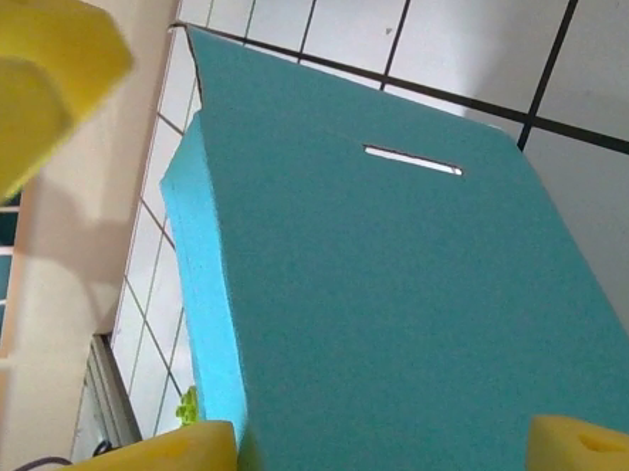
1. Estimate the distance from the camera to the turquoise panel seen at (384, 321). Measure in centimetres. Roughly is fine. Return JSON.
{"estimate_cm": 12}
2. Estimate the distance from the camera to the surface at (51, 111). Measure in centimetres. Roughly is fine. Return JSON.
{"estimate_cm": 11}
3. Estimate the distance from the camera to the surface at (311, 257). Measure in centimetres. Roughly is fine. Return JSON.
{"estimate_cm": 12}
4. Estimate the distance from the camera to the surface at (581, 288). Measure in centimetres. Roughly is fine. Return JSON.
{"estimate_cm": 16}
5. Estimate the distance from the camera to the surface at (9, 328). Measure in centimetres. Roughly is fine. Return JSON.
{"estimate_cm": 76}
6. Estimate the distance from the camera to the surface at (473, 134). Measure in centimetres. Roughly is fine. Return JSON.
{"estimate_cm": 19}
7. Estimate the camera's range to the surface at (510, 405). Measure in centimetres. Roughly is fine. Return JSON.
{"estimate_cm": 12}
